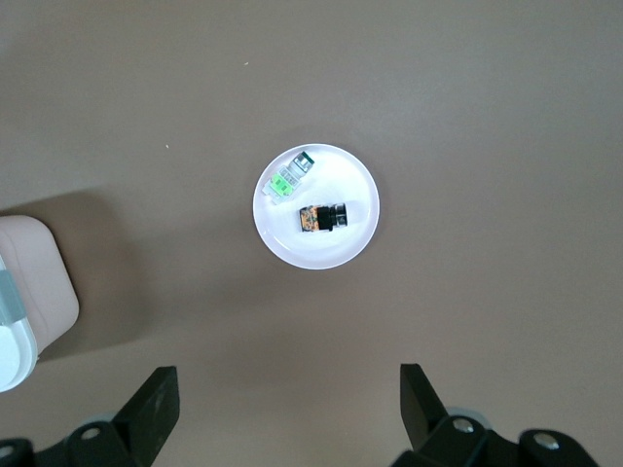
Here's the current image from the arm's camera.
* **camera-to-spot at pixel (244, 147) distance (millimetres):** 553
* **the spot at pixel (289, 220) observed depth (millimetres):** 567
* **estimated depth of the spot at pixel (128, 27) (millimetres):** 528
